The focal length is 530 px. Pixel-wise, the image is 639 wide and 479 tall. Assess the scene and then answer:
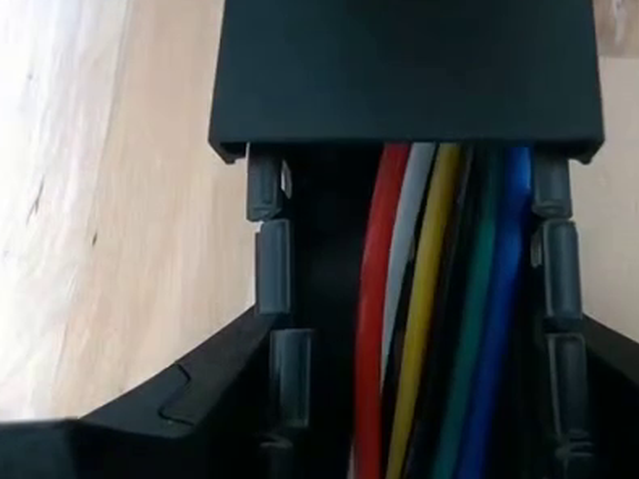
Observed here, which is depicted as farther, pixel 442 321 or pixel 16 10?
pixel 16 10

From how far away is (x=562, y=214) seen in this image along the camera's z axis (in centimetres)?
7.8

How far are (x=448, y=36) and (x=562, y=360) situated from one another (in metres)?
0.053

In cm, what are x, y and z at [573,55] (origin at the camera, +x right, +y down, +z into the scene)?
(3.9, -2.8, 7.7)

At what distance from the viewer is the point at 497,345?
8.4 cm

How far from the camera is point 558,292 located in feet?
0.251

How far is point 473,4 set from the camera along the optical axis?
3.18 inches

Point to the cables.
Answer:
(418, 326)

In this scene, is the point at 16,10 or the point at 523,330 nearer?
the point at 523,330

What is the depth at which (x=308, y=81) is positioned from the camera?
0.269 feet

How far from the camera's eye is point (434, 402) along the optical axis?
89 mm

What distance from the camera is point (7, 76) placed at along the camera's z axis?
13.7 centimetres

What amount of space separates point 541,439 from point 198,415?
5.4cm

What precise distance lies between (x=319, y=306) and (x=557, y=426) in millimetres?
43

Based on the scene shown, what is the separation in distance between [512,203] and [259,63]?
46mm

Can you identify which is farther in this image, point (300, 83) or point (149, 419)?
point (300, 83)

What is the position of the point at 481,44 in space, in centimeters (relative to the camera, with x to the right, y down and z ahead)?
(2.5, -3.0, 8.0)

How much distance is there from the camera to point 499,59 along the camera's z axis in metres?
0.079
